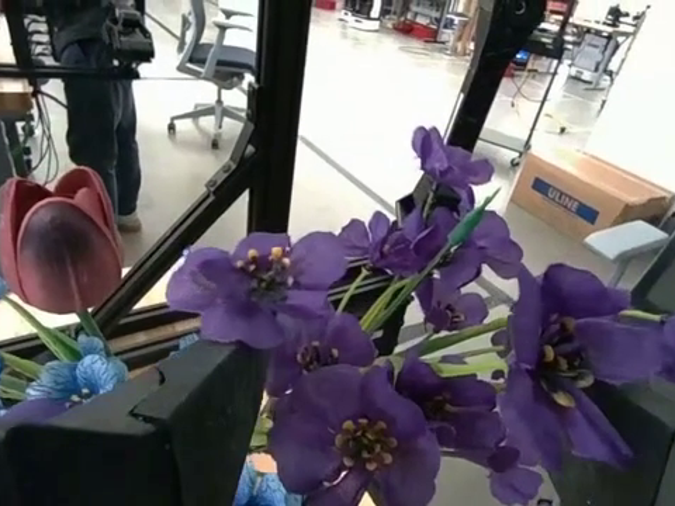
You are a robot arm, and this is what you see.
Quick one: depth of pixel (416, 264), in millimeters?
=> 122 millimeters
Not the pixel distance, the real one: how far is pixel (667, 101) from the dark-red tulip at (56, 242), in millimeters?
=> 3490 millimeters
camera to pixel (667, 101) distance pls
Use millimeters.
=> 2737 millimeters
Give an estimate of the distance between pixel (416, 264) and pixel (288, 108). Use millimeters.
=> 327 millimeters
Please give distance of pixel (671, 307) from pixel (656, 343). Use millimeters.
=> 1555 millimeters
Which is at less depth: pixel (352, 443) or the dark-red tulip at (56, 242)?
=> pixel (352, 443)
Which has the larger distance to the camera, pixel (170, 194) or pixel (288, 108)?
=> pixel (170, 194)
